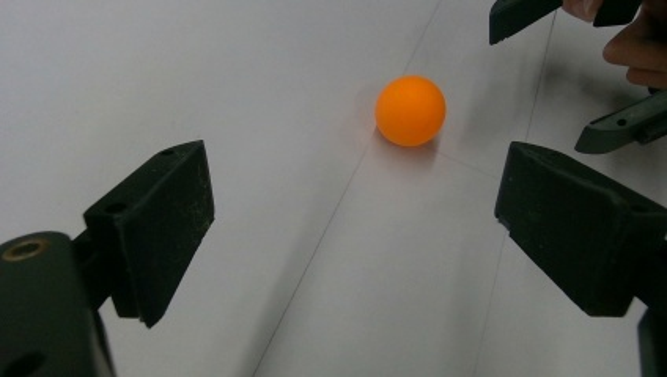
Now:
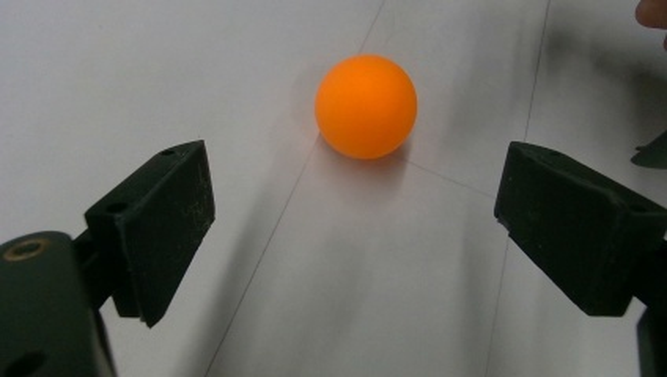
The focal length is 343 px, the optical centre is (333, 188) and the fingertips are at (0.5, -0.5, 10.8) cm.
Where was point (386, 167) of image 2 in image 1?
[422, 154]
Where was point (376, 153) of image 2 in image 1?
[416, 142]
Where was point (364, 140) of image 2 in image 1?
[409, 130]
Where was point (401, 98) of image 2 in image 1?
[435, 105]
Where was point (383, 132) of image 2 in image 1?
[422, 125]
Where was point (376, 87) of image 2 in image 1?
[417, 97]
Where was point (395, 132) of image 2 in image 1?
[429, 128]
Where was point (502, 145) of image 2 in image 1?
[505, 144]
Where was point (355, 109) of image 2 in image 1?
[404, 109]
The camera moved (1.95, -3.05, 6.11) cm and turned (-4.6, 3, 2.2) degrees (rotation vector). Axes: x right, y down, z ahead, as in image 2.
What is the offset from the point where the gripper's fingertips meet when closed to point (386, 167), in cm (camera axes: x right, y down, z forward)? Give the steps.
Same point in image 1: (422, 154)
Lens distortion: small
With the camera's turn undone = (422, 154) rotated by (4.6, -3, -2.2) degrees = (402, 123)
Parallax in y = 123 - 167 = -44 px
Pixels from centre = 123 - 188 = -65 px
Depth = (focal length * move down - pixels from centre * move ahead) / parallax = (343 * (-3.05) - (-65) * 6.11) / (-44) = (-1046.15 - (-397.15)) / (-44) = -649 / (-44) = 14.8 cm
Right of the camera = (x - centre x) * depth / focal length = (386 - 333) * 14.8 / 343 = 2.3 cm
Down from the camera = (y - centre y) * depth / focal length = (167 - 188) * 14.8 / 343 = -0.9 cm
From the fingertips = (right, down, depth) - fingertips = (2.3, -0.9, 14.8) - (0.5, -0.5, 10.8) = (1.8, -0.4, 4.0) cm
Between the fingers? no
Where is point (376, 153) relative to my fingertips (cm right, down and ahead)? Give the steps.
Same point in image 1: (416, 142)
Lens distortion: small
With the camera's turn undone = (416, 142) rotated by (4.6, -3, -2.2) degrees = (396, 111)
Parallax in y = 111 - 153 = -42 px
Pixels from centre = 111 - 188 = -77 px
Depth = (focal length * move down - pixels from centre * move ahead) / parallax = (343 * (-3.05) - (-77) * 6.11) / (-42) = (-1046.15 - (-470.47)) / (-42) = -575.68 / (-42) = 13.7 cm
Right of the camera = (x - centre x) * depth / focal length = (376 - 333) * 13.7 / 343 = 1.7 cm
Down from the camera = (y - centre y) * depth / focal length = (153 - 188) * 13.7 / 343 = -1.4 cm
From the fingertips = (right, down, depth) - fingertips = (1.7, -1.4, 13.7) - (0.5, -0.5, 10.8) = (1.2, -0.9, 2.9) cm
Between the fingers? no
